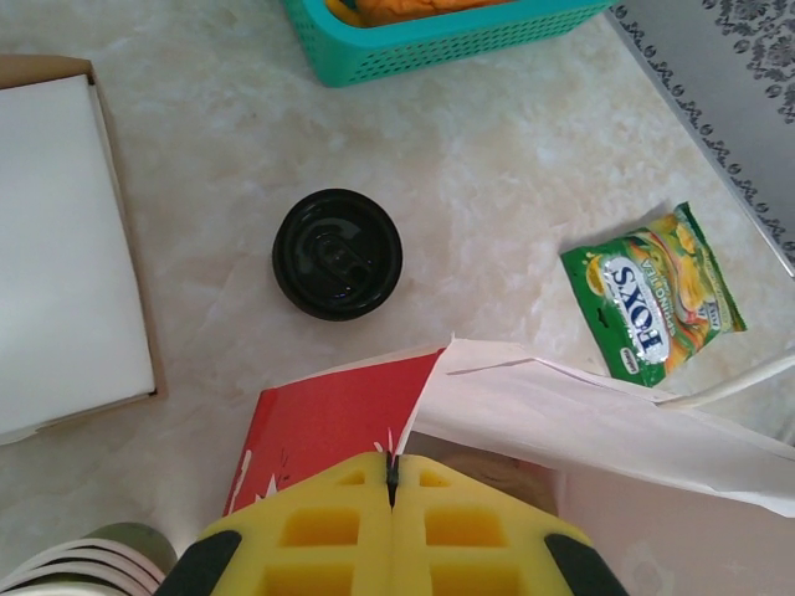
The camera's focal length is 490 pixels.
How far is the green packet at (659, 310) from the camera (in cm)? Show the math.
Physical size ≈ 12.4 cm
Edges: (626, 235), (683, 362)
Size in the image = √((683 - 626)² + (362 - 235)²) = 139 px
Distance = focal length · physical size / size in the image = 490 · 12.4 / 139 = 43.7 cm
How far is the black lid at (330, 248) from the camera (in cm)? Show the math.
Physical size ≈ 8.8 cm
Edges: (291, 209), (383, 301)
Size in the image = √((383 - 291)² + (301 - 209)²) = 130 px
Distance = focal length · physical size / size in the image = 490 · 8.8 / 130 = 33.2 cm
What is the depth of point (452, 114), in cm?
43.7
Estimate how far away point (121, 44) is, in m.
0.355
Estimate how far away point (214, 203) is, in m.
0.354
